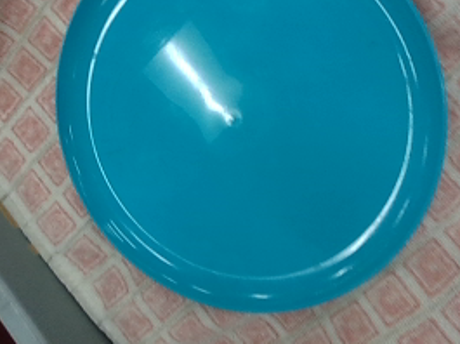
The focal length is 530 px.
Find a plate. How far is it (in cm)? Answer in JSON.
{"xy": [252, 105], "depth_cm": 23.9}
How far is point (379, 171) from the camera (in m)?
0.225
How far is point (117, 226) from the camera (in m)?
0.264
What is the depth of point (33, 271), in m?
0.280
